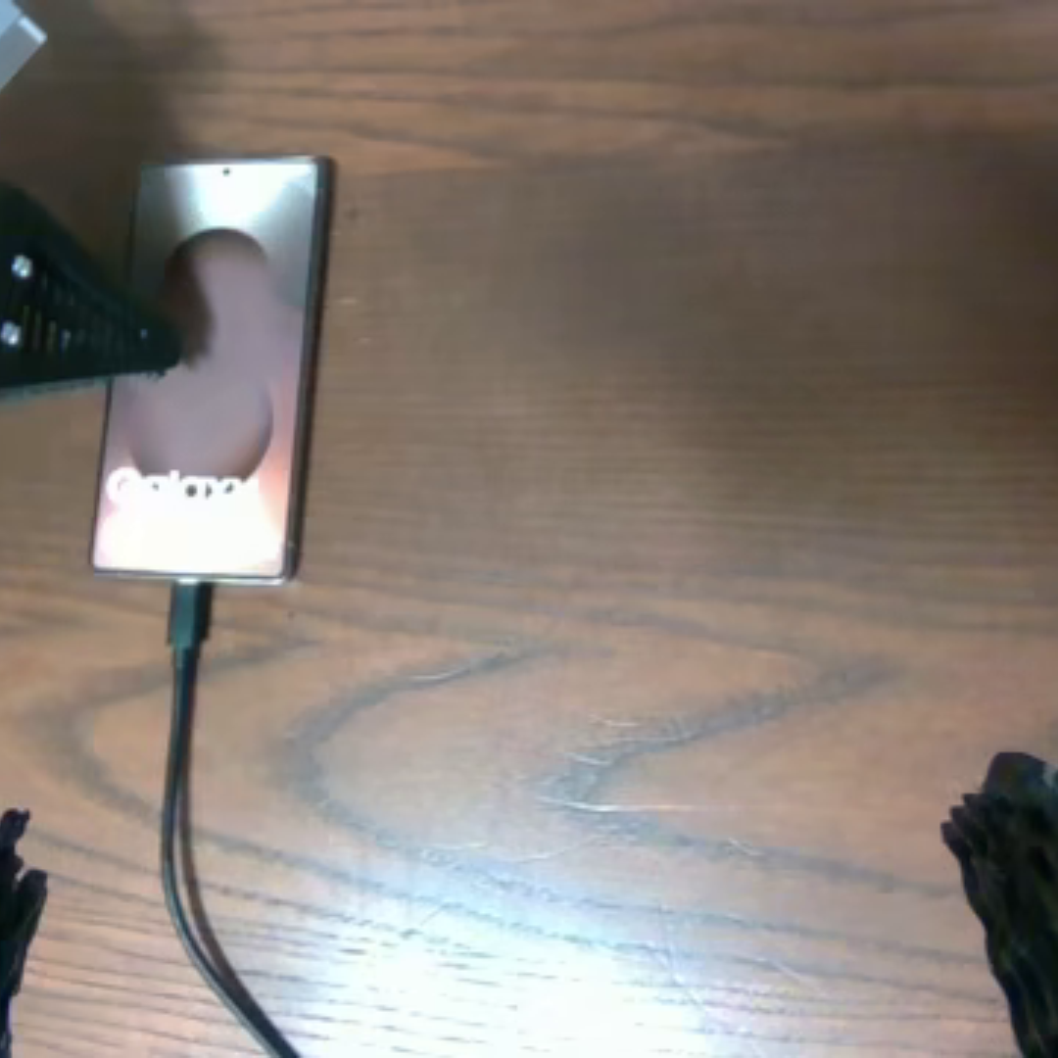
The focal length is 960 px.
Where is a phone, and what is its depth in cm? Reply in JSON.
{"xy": [207, 424], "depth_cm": 36.0}
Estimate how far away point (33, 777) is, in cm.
35.1
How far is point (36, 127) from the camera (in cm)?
40.6
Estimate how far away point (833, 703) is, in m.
0.297
